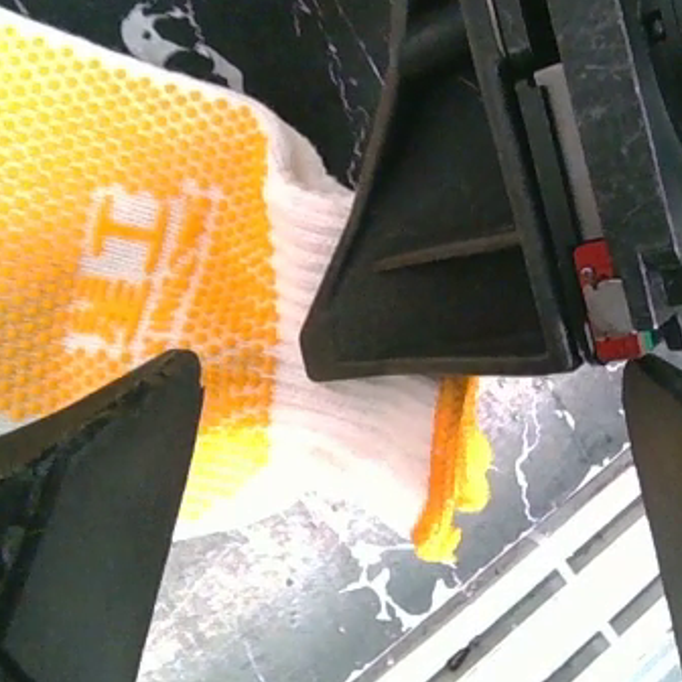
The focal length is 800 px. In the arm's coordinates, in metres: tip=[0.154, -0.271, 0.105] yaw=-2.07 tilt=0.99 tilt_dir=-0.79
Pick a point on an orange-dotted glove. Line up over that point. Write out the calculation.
Orange-dotted glove: at (27, 212)
Spot straight below the gripper: (363, 363)
Error right in the image ≈ -0.070 m
Error up in the image ≈ 0.036 m
Image right, in the arm's axes = (cos(yaw), sin(yaw)) = (cos(-2.07), sin(-2.07)) = (-0.479, -0.878)
Image up, in the arm's axes = (-sin(yaw), cos(yaw)) = (0.878, -0.479)
Move = error right × image right + error up × image up = -0.070 × (-0.479, -0.878) + 0.036 × (0.878, -0.479) = (0.065, 0.044) m
New position = tip + move = (0.154, -0.271) + (0.065, 0.044) = (0.219, -0.227) m
Length of the move = √(0.065² + 0.044²) = 0.078 m
Lined up before moving (within 0.02 m)? 0.078 ≥ 0.02, so no
